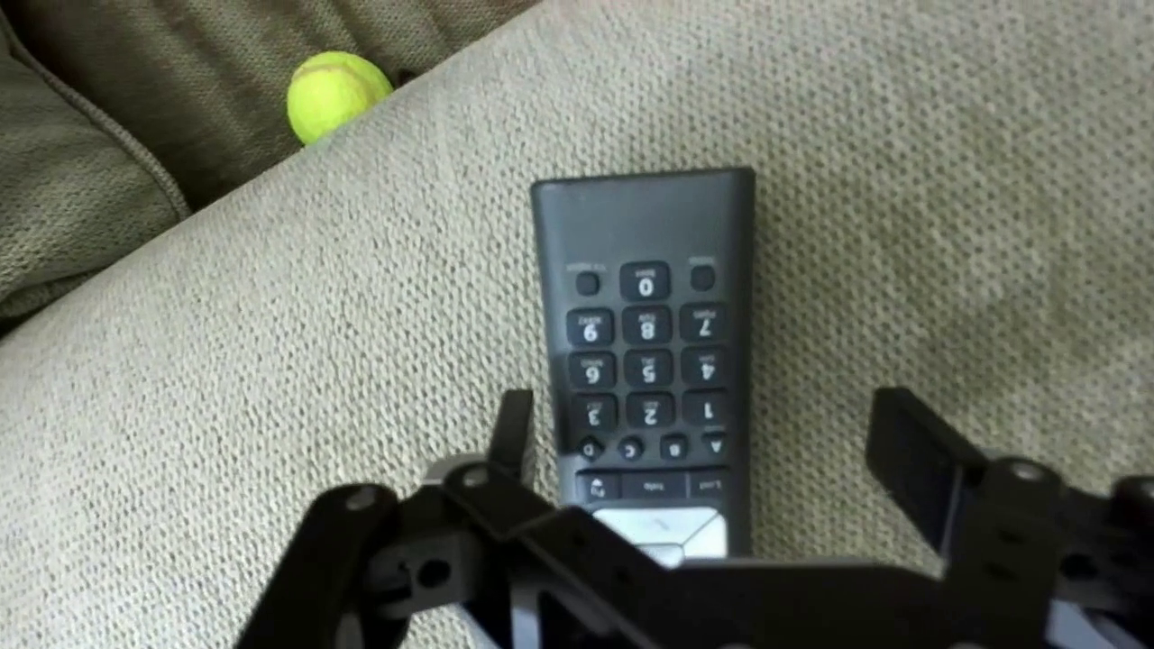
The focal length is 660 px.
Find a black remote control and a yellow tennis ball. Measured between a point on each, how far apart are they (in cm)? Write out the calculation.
Black remote control: at (645, 361), depth ≈ 14.6 cm
Yellow tennis ball: at (335, 96), depth ≈ 35.3 cm
Gap in the image plane ≈ 19.5 cm
Depth gap = 35.3 − 14.6 = 20.7 cm
Total distance = √(gap in the image plane² + depth gap²) = √(19.5² + 20.7²) = 28.4 cm
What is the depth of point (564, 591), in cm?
9.4
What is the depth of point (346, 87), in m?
0.355
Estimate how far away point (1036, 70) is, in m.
0.157
